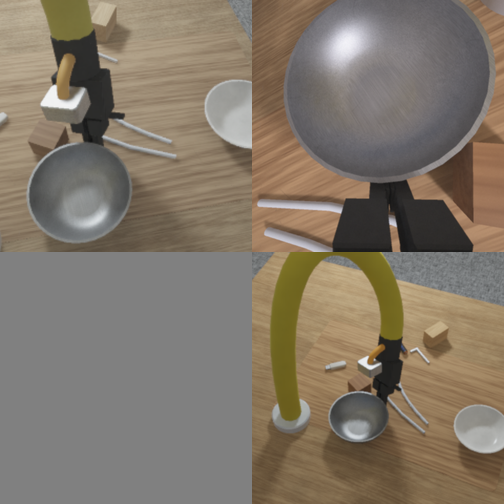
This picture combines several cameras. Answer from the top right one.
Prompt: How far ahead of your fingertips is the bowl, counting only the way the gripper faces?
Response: 2.7 cm

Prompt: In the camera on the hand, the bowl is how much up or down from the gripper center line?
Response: 7.3 cm up

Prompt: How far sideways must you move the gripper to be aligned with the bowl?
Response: 0.3 cm right

